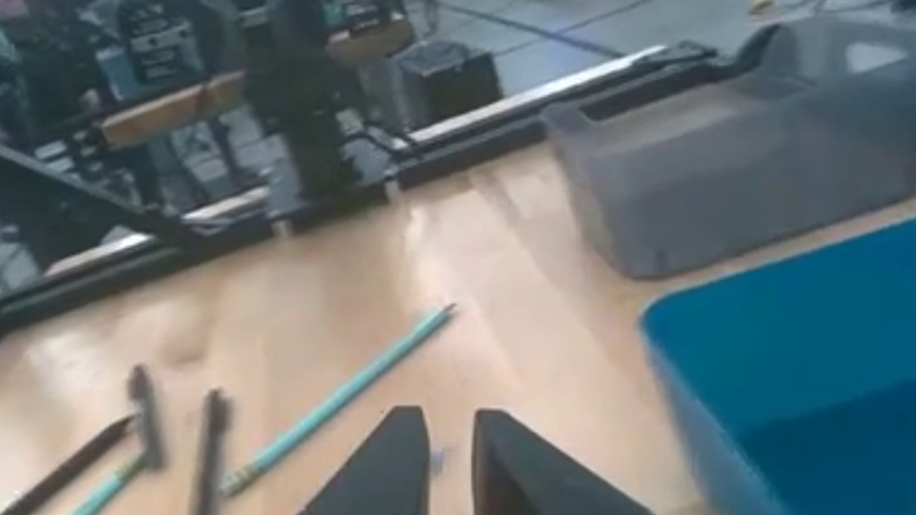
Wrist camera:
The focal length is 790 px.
Which border of the frame, left or right, lies furthest from the blue bin @ 909,372?
(A) left (B) right
(A) left

Does dragging the blue pencil @ 283,445 rightward take it away from the middle of the image?
(A) no (B) yes
(A) no

If the camera pans left, will the blue bin @ 909,372 drift toward the middle of the frame?
(A) no (B) yes
(A) no

